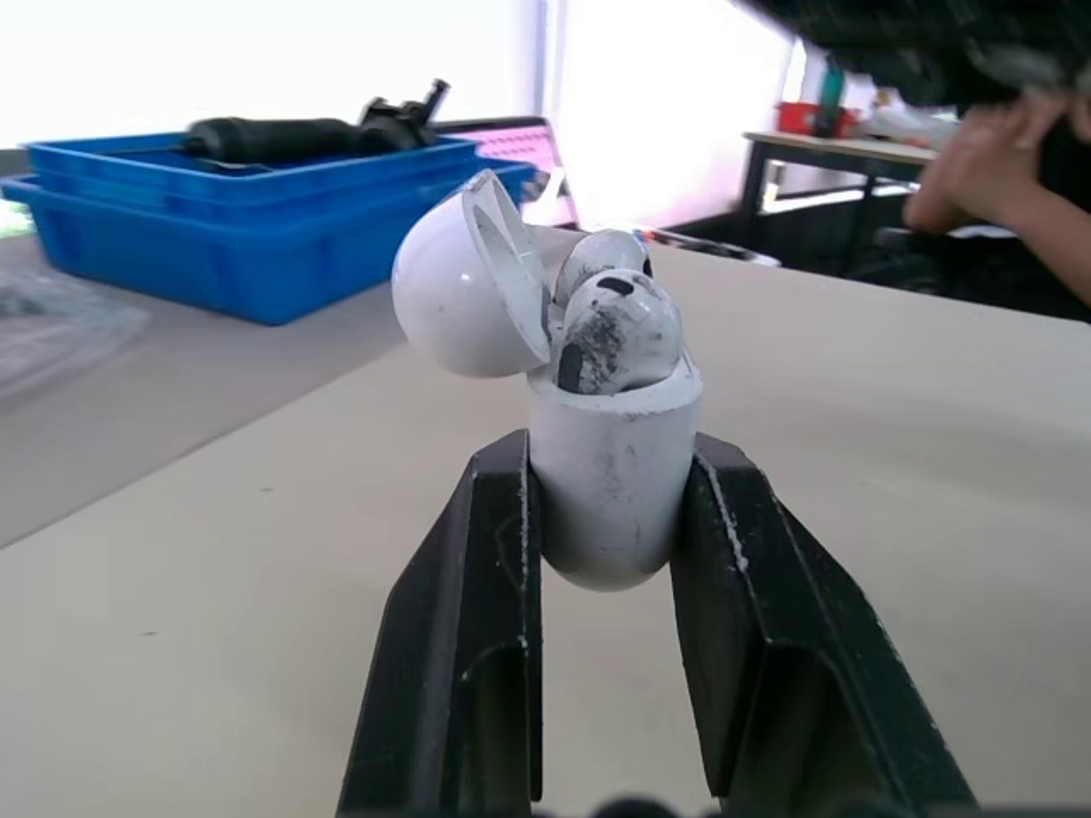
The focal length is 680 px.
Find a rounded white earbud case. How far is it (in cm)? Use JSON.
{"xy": [611, 374], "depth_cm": 7.1}
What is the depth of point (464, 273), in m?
0.066
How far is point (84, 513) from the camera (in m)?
0.229
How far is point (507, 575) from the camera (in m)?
0.064
